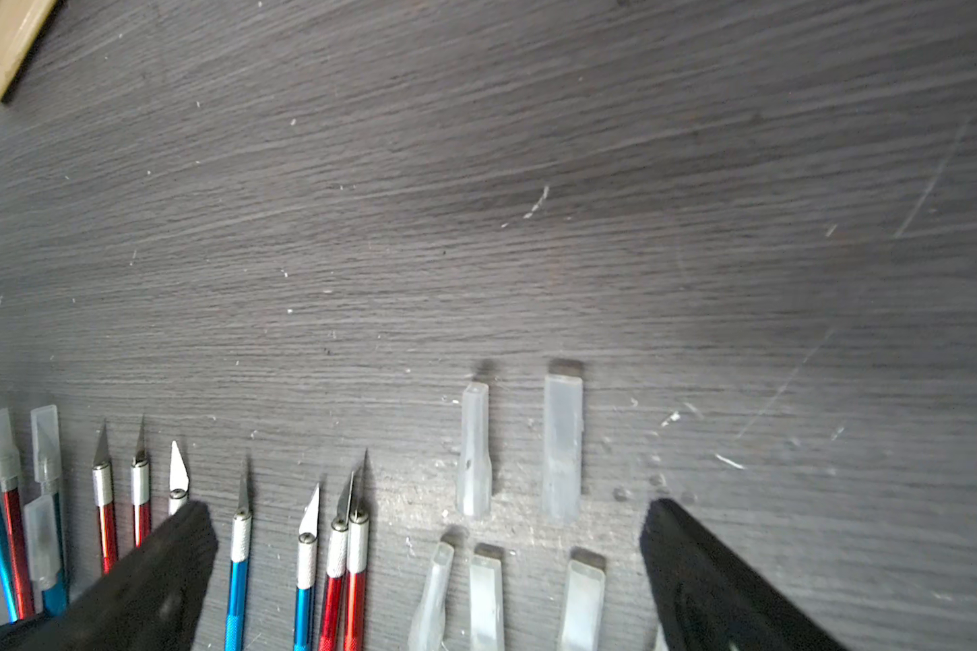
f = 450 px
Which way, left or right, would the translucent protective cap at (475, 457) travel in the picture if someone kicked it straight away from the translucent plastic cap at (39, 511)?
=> right
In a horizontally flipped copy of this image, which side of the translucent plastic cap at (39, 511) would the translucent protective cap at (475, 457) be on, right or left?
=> left
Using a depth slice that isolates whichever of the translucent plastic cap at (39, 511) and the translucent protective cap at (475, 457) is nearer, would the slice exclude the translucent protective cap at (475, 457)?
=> no
